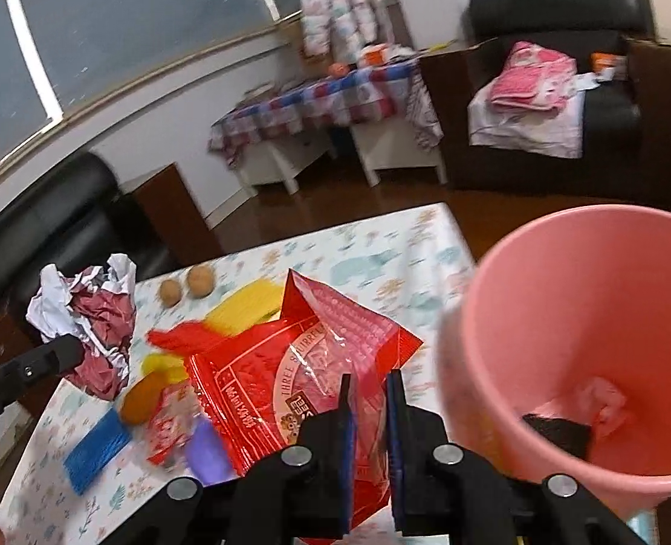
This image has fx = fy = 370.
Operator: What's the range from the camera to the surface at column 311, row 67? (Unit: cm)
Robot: 171.5 cm
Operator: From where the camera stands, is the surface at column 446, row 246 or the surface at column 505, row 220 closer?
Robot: the surface at column 446, row 246
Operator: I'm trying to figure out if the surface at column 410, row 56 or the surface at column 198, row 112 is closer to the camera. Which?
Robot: the surface at column 410, row 56
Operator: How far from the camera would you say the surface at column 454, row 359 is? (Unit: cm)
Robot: 23.3 cm
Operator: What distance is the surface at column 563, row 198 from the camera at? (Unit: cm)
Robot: 109.6 cm
